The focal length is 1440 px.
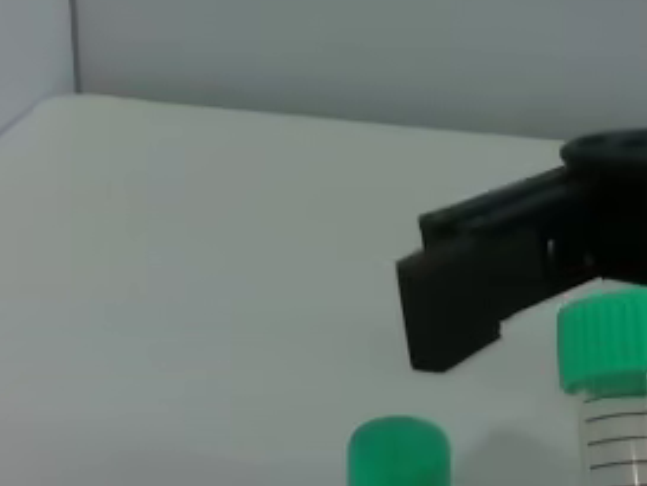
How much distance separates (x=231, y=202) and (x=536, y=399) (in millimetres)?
209

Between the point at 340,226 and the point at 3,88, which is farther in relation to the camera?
the point at 3,88

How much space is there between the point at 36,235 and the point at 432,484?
391mm

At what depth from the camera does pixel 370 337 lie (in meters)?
0.565

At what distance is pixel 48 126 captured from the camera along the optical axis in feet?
2.496

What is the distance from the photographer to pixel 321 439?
0.498m

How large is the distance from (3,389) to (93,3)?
33.7 centimetres

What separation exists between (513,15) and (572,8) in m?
0.031

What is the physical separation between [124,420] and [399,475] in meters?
0.242

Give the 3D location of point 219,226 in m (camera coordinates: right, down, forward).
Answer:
(-0.047, -0.008, 0.655)

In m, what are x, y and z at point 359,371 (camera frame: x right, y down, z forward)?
(0.013, 0.048, 0.542)

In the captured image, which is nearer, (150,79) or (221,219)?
(221,219)

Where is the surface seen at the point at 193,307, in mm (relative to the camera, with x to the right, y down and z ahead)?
(-53, 26, 584)

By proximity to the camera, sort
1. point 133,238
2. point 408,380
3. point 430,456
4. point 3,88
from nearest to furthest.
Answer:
1. point 430,456
2. point 408,380
3. point 133,238
4. point 3,88

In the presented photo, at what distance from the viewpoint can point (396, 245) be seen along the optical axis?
0.644m

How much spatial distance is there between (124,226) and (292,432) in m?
0.185

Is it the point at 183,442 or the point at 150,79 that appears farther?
the point at 150,79

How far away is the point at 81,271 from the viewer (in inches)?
23.99

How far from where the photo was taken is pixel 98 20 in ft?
2.641

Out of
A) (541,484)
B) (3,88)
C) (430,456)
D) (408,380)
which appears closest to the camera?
(430,456)

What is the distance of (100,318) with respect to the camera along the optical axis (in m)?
0.571

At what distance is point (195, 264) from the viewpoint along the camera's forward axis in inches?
24.35

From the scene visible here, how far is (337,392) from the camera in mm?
527
